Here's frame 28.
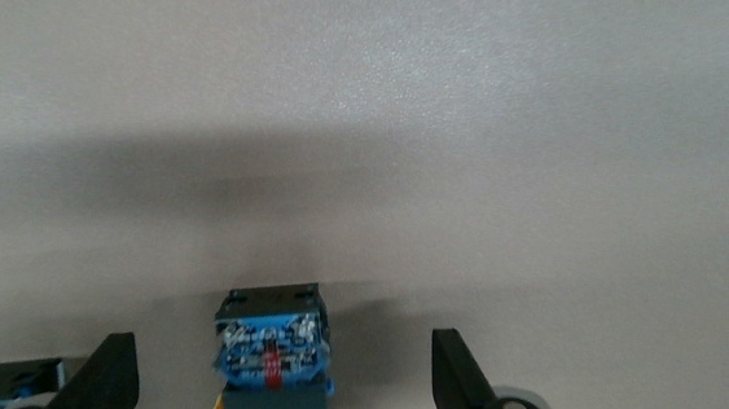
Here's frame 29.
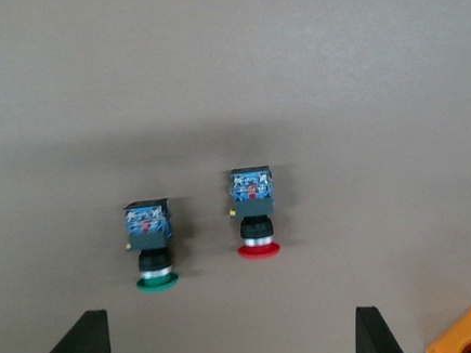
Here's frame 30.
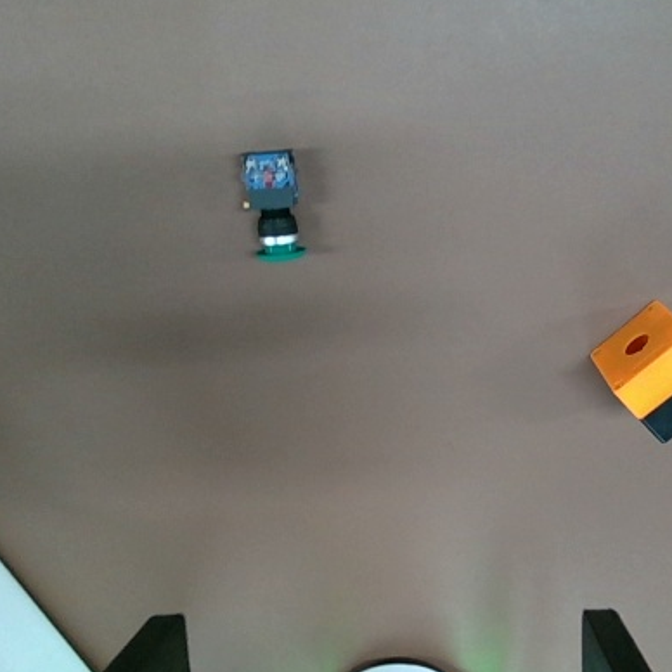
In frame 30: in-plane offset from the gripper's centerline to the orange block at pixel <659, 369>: Right 184 mm, then up 27 mm.
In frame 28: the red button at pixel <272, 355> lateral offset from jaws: Left 3 mm.
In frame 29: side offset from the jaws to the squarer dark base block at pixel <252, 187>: Right 6 mm.
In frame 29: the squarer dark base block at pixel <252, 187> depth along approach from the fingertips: 201 mm.
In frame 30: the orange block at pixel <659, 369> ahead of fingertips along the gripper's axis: 338 mm.
